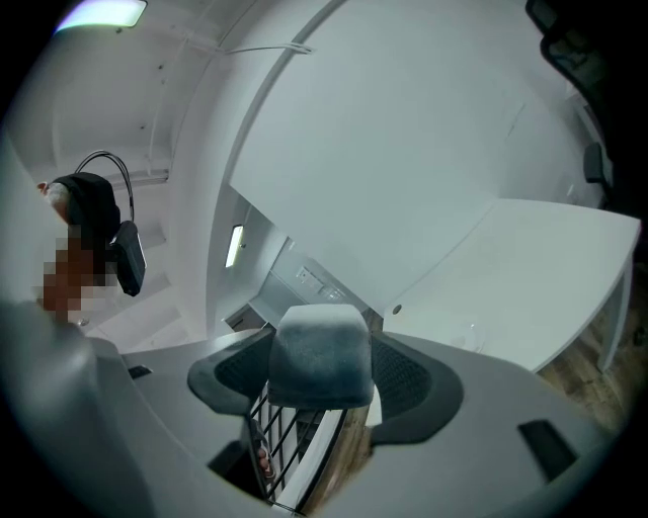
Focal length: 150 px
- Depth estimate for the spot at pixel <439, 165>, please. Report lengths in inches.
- It's roughly 21 in from the lens.
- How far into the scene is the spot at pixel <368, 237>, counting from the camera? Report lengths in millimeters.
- Close to 801 mm.
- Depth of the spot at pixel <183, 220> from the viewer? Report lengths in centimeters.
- Roughly 151 cm.
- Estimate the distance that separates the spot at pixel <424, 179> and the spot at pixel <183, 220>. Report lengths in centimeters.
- About 242 cm, straight-line.
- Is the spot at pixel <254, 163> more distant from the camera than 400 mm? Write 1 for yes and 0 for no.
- 1
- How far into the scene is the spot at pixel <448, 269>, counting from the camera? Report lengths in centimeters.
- Depth: 59 cm.
